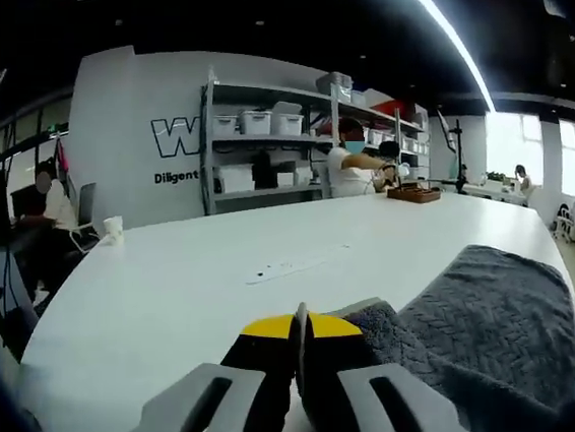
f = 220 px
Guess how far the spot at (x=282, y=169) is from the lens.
The z-distance from the camera to the spot at (x=282, y=169) is 287.8 cm.
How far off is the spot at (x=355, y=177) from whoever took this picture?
The spot at (x=355, y=177) lies at roughly 152.5 cm from the camera.
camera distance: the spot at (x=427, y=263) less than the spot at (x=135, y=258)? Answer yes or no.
Yes
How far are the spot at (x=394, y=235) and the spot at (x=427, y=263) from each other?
The distance of the spot at (x=394, y=235) from the spot at (x=427, y=263) is about 19.5 cm.
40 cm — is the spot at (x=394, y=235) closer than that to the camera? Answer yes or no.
No
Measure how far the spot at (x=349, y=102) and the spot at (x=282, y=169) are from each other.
The Euclidean distance from the spot at (x=349, y=102) to the spot at (x=282, y=169) measures 134.0 cm.
